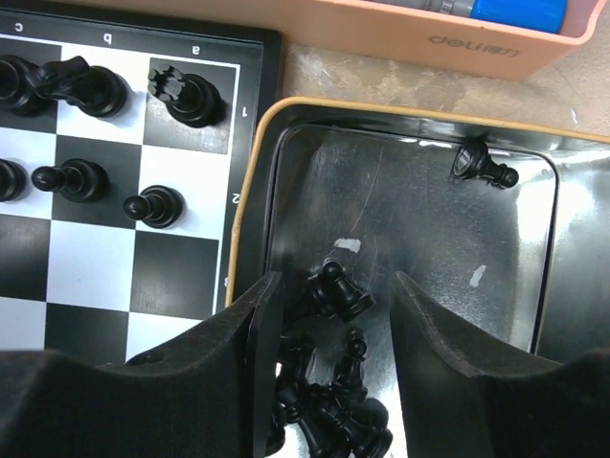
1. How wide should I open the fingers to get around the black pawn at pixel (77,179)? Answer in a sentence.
The width of the black pawn at pixel (77,179) is 1.4 centimeters.
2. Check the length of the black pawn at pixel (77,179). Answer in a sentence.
At its longest, the black pawn at pixel (77,179) measures roughly 2.4 centimeters.
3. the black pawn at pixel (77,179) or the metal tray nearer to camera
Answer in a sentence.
Comparing the black pawn at pixel (77,179) and the metal tray, the smaller distance from the camera belongs to the black pawn.
